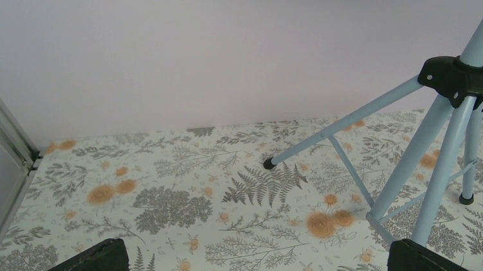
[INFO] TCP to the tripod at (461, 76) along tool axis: 170 mm
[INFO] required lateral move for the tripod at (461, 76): Right
